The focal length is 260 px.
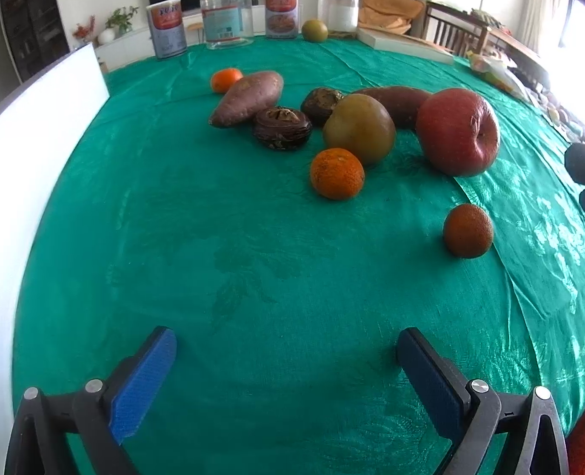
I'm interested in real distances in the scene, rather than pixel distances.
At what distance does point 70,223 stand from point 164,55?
0.393 m

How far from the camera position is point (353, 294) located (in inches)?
4.80

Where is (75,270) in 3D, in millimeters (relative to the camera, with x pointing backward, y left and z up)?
(-124, 137, -18)

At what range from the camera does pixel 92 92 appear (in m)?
0.222

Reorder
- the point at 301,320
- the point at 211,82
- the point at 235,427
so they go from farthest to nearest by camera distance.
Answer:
the point at 211,82 → the point at 301,320 → the point at 235,427

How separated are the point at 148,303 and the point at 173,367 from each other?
0.118 feet

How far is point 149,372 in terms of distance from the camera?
0.077 meters

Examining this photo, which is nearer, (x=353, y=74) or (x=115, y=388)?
(x=115, y=388)

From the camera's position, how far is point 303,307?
0.118m

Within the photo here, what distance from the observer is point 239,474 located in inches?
2.88

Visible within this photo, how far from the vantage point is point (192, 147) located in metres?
0.187

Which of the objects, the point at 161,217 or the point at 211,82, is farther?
the point at 211,82

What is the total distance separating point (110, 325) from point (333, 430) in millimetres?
120

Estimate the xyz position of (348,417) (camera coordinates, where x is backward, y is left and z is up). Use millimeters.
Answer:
(-89, -24, -75)

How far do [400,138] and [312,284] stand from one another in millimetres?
156

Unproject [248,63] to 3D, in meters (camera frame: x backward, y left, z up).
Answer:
(-0.302, 0.058, 0.241)

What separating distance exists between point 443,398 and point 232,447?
0.275ft

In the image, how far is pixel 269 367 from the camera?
4.01 inches

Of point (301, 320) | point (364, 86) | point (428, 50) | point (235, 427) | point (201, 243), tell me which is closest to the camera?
point (235, 427)

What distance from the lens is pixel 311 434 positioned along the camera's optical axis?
0.279ft

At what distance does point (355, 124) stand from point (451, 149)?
6.9 centimetres

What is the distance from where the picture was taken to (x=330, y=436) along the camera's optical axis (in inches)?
3.33

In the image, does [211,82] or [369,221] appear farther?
[211,82]
